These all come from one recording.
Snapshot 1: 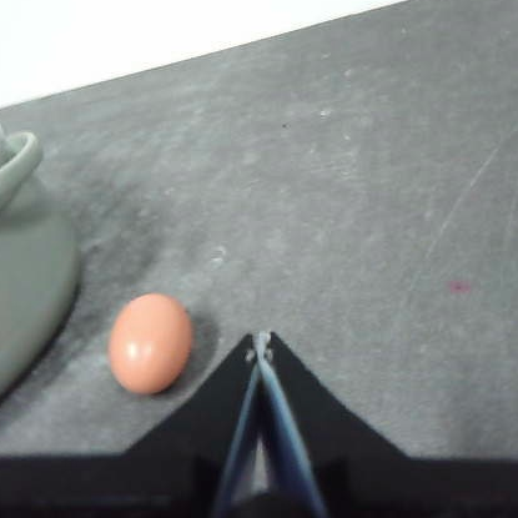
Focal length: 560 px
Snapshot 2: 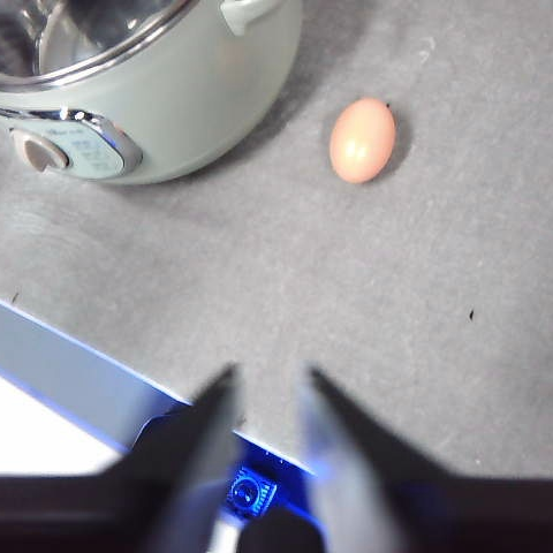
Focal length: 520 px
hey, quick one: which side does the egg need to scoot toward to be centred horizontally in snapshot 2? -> Left.
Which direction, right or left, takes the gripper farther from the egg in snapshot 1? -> Right.
